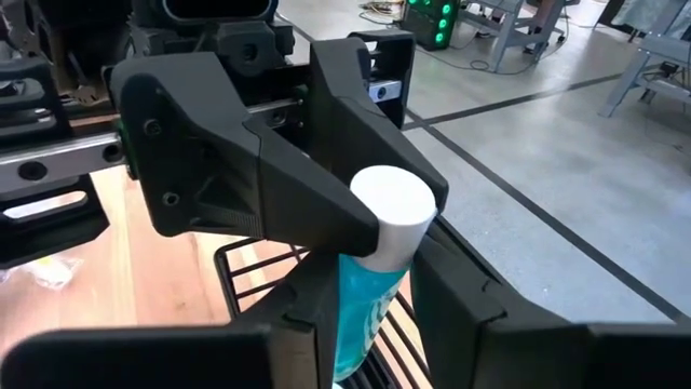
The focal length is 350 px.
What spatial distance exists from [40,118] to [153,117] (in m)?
0.037

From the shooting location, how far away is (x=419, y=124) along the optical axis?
2.189 meters

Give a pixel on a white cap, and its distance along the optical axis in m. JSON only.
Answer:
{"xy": [393, 205], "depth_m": 0.089}

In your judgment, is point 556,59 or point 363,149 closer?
point 363,149

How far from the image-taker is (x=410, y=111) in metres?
2.304

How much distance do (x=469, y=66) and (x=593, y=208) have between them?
5.719 feet

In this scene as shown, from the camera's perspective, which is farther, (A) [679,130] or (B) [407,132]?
(A) [679,130]

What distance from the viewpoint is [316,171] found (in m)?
0.093

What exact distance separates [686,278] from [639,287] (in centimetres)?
24.2

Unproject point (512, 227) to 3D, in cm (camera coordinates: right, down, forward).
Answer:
(75.3, 16.1, 155.9)

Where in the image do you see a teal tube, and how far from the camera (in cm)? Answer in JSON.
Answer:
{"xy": [363, 308], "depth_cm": 10.2}

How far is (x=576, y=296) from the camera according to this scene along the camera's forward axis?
4.293 ft

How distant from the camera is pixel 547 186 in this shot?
1.816 metres

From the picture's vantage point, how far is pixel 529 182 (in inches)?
71.96

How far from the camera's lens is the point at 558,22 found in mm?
4021

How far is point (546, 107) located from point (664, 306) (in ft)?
5.317

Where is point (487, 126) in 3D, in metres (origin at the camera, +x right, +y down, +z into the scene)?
(0.918, -0.411, 2.231)

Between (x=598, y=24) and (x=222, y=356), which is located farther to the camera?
(x=598, y=24)

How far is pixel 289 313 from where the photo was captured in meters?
0.060
